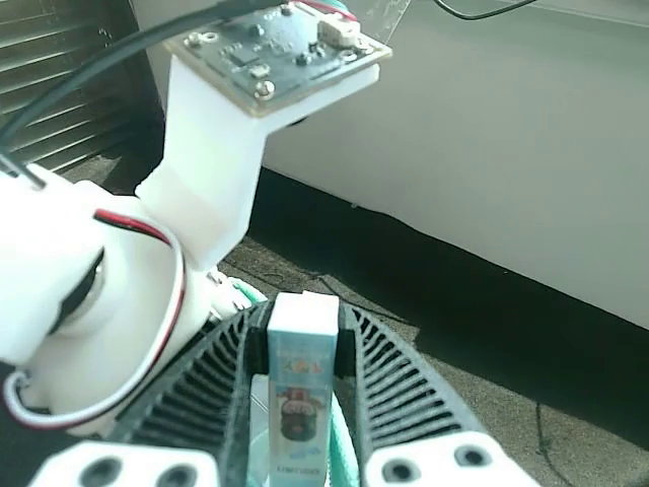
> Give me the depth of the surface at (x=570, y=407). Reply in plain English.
The camera is 0.344 meters from the surface at (x=570, y=407).
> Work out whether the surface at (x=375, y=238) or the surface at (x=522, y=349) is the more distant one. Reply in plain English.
the surface at (x=375, y=238)
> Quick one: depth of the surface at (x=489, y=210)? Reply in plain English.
Depth: 0.401 meters.
